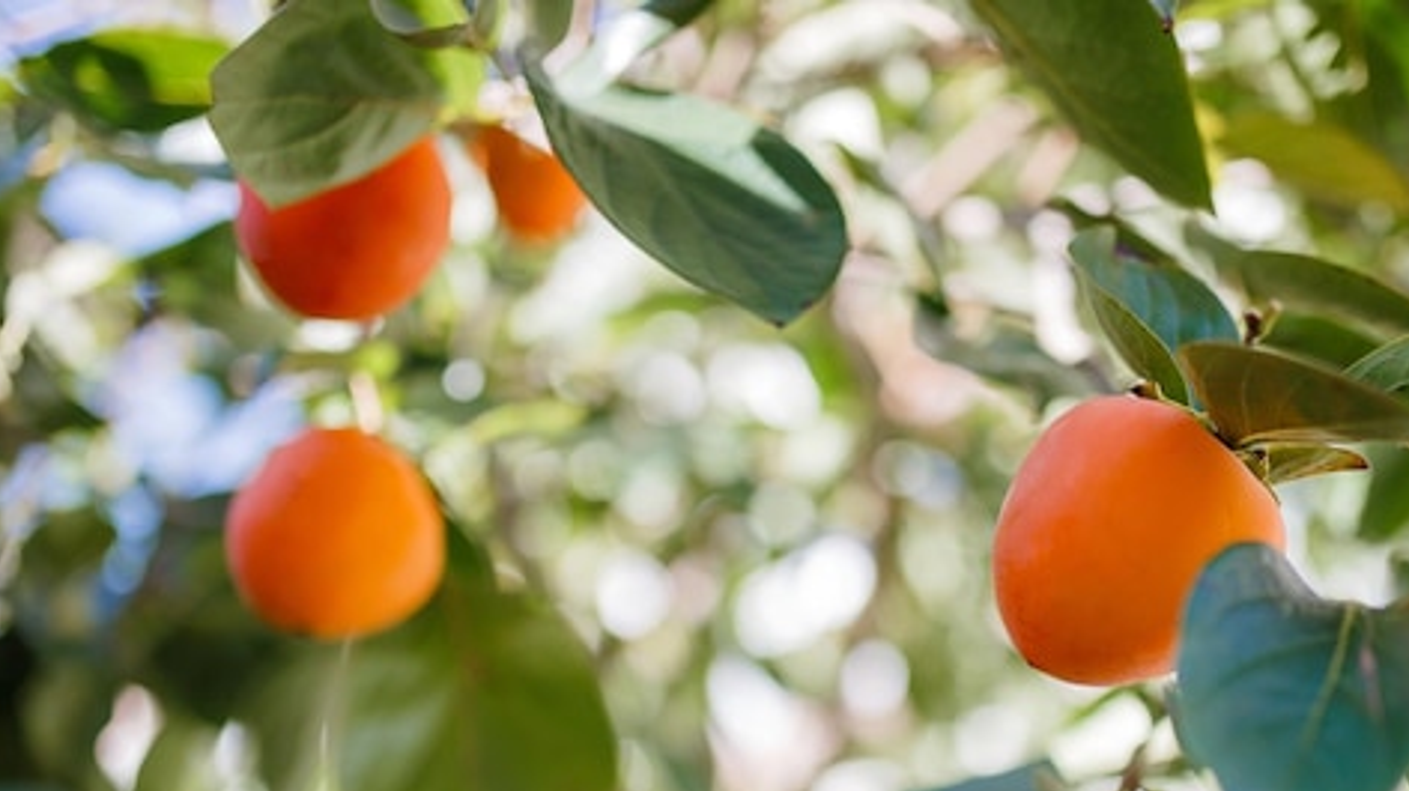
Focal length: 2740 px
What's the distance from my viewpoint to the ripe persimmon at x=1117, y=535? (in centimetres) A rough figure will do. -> Roughly 60 centimetres from the viewpoint.
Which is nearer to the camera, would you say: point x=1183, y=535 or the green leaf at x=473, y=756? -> Point x=1183, y=535 is closer.
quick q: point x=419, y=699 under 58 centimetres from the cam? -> No.
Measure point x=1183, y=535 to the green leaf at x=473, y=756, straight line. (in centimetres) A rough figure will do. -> Around 42 centimetres, point to point.
